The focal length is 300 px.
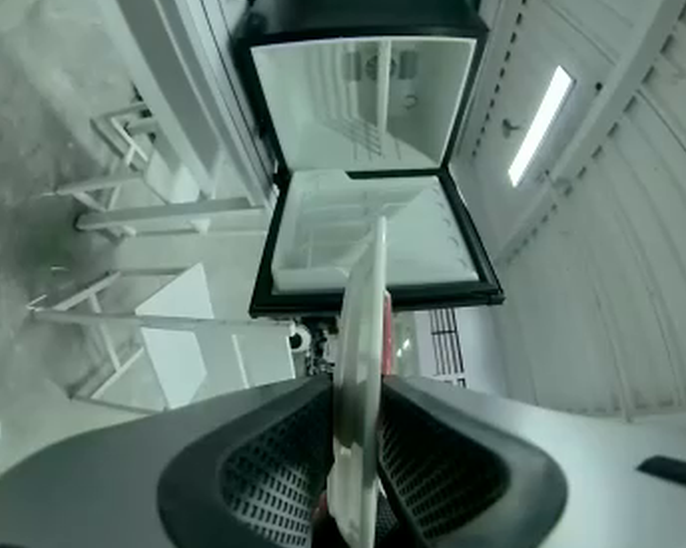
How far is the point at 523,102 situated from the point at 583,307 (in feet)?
7.445

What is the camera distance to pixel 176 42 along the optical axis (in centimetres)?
38.0

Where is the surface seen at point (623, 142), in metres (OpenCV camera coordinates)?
(1.982, -0.851, 1.496)

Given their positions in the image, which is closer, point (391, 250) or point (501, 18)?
point (391, 250)

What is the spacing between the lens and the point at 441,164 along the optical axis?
75.3 cm

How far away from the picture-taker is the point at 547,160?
2444 mm

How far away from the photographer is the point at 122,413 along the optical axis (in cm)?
86.1

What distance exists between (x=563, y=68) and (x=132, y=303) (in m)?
2.973

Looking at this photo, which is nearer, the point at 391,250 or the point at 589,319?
the point at 391,250

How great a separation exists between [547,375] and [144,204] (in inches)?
145.50

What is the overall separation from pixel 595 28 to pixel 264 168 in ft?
8.902

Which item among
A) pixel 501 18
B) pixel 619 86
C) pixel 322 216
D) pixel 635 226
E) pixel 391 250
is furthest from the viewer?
pixel 501 18

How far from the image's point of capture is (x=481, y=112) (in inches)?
142.53

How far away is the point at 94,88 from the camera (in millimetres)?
840

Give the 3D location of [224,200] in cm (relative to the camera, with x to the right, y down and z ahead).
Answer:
(-35.3, -21.0, 84.0)

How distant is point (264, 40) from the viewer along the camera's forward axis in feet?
1.403

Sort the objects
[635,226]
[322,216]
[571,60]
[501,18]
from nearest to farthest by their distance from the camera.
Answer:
[322,216] < [635,226] < [571,60] < [501,18]

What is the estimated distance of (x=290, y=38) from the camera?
1.394 ft

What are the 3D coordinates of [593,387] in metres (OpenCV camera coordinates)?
(2.074, 1.044, 2.069)

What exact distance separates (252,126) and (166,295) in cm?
55.1

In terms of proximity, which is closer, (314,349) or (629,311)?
(629,311)

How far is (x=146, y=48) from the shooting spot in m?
0.450

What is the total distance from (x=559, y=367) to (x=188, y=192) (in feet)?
11.035
